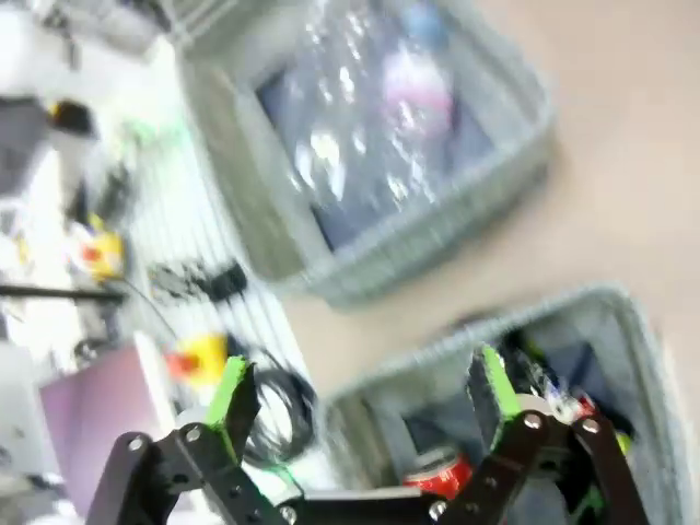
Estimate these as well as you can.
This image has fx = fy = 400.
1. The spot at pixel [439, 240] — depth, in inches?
about 10.2 in
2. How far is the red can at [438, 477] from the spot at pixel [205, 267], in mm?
about 510 mm
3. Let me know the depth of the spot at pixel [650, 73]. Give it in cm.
about 23.4 cm
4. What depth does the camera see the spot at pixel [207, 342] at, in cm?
about 55.9 cm
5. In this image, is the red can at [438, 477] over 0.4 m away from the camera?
no
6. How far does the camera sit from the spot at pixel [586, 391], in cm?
about 25.2 cm
